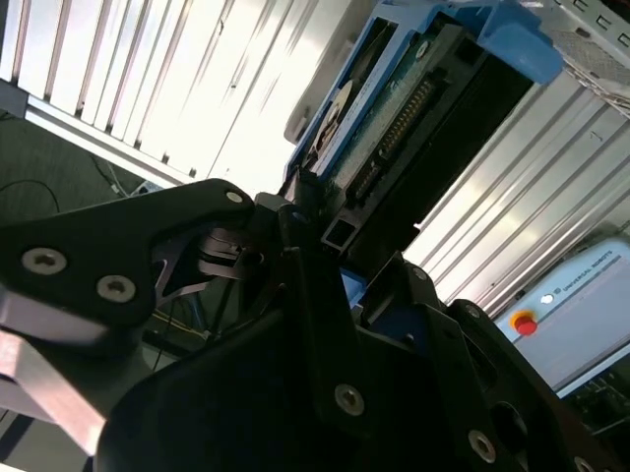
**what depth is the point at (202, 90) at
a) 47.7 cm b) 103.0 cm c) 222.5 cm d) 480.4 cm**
a)

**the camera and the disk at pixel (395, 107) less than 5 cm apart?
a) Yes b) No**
b)

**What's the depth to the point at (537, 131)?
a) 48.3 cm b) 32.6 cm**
a)

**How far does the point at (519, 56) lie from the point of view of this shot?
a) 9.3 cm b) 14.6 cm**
a)

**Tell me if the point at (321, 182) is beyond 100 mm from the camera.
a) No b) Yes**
b)

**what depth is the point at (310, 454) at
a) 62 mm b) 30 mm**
a)

